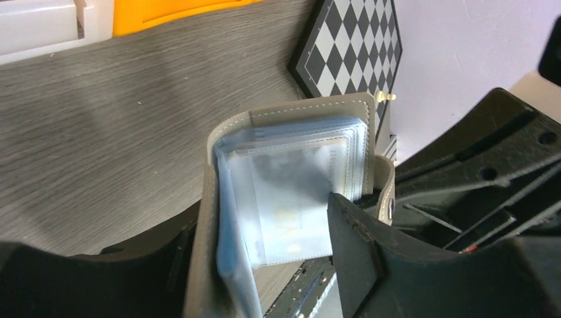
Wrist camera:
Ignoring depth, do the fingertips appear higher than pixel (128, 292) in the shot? Yes.
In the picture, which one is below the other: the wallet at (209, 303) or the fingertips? The wallet at (209, 303).
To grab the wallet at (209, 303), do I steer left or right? Left.
